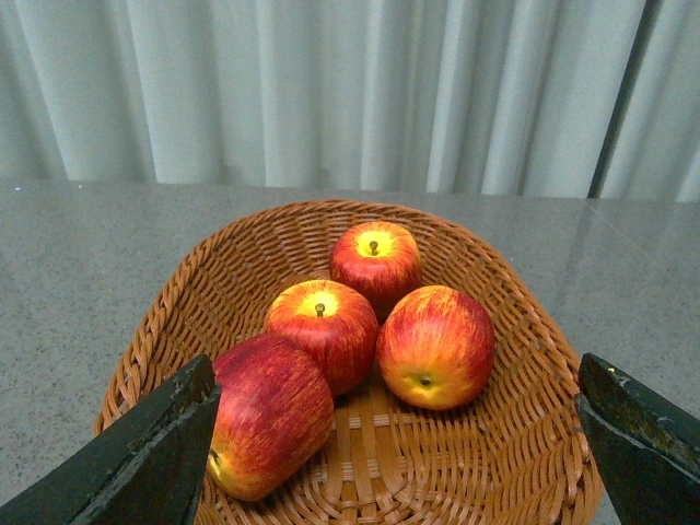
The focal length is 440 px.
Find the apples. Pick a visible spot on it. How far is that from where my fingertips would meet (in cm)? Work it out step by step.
Where the fingertips would meet: pixel (388, 361), depth: about 10.2 cm
Apples: pixel (361, 329), depth: about 25.0 cm
Ahead = object depth - fingertip depth = 25.0 - 10.2 = 14.8 cm
Right of the fingertips: about -0.2 cm
Down from the fingertips: about 1.3 cm
Total distance = sqrt(ahead^2 + right^2 + down^2) = sqrt(14.8^2 + (-0.2)^2 + 1.3^2) = 14.9 cm
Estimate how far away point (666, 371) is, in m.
0.32
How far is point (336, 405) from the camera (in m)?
0.27
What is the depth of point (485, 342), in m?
0.24
